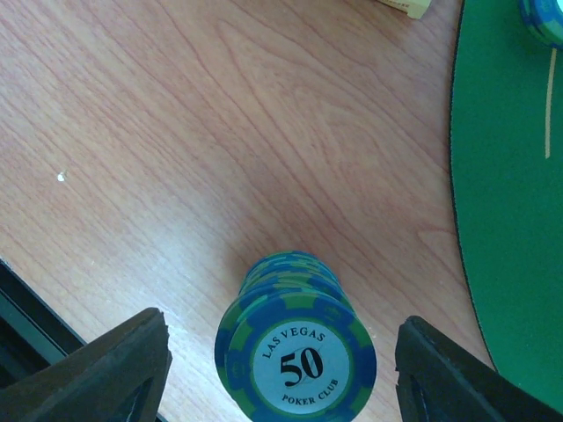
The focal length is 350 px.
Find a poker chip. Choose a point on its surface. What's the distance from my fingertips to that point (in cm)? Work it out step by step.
Where the fingertips would meet: pixel (285, 332), depth ~ 9.5 cm
Poker chip: pixel (296, 360), depth ~ 8.6 cm
Ahead = object depth - fingertip depth = 8.6 - 9.5 = -0.9 cm
Right of the fingertips ~ 0.2 cm
Down from the fingertips ~ 0.4 cm
Distance = sqrt(ahead**2 + right**2 + down**2) = sqrt((-0.9)**2 + 0.2**2 + 0.4**2) = 1.0 cm
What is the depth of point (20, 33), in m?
0.129
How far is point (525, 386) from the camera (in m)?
0.133
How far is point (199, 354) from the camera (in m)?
0.136
